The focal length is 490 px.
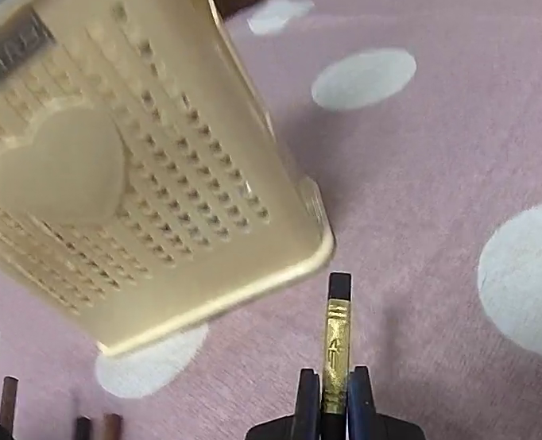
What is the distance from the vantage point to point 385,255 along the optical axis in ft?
0.64

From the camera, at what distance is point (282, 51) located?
0.38 m

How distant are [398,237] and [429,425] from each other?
0.08 metres

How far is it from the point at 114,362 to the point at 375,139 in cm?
17.6

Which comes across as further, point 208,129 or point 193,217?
point 193,217

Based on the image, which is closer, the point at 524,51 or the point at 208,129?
the point at 208,129

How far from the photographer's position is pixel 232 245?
0.20 metres

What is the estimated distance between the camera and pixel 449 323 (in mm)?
161

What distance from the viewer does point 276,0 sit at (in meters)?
0.48

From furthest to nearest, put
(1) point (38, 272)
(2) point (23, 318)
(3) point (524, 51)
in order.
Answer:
(2) point (23, 318), (3) point (524, 51), (1) point (38, 272)

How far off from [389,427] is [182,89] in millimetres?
113

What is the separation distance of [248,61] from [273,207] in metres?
0.25

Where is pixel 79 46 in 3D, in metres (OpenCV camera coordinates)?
(-0.058, -0.052, 0.132)

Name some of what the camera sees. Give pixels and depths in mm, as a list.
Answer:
- black chopstick (336, 318): 132 mm

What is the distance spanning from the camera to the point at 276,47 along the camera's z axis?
396 millimetres

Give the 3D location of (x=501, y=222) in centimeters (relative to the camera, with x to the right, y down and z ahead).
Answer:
(9.0, 0.0, 17.8)

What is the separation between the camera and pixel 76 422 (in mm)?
209

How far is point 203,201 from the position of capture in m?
0.18
